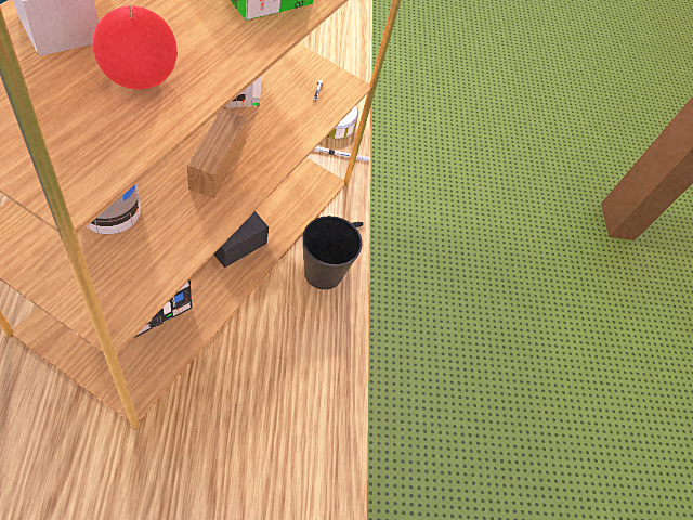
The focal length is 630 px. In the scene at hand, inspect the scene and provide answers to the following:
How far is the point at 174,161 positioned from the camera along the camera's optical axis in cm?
76.3

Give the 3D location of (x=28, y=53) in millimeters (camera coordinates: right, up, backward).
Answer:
(-264, 171, -525)

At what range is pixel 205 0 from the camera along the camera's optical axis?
0.60 m

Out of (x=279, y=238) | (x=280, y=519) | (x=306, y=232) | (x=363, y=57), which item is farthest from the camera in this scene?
(x=363, y=57)

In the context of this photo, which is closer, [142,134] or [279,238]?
[142,134]

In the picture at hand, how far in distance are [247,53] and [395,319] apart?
140.1 cm

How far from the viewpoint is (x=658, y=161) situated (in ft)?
6.49

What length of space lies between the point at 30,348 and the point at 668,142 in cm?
185.5

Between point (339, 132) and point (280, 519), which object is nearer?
point (280, 519)

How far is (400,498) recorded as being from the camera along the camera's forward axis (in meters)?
1.63

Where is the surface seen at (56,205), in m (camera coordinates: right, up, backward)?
(-0.185, 0.035, -0.403)

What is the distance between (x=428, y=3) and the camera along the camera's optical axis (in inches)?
108.37

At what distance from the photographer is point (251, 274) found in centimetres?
94.9

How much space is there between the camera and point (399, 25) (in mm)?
2639

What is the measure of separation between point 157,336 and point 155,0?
45.7 centimetres

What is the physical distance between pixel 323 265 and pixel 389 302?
1.06 m

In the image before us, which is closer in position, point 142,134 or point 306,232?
point 142,134

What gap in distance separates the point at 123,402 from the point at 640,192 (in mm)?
1847

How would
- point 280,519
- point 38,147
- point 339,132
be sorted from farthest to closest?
point 339,132 > point 280,519 > point 38,147

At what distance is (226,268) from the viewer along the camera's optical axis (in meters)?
0.95

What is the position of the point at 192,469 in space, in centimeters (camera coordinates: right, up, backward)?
(-19.4, -26.4, -79.3)

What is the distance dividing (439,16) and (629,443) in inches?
73.30

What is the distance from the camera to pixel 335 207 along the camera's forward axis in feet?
3.44
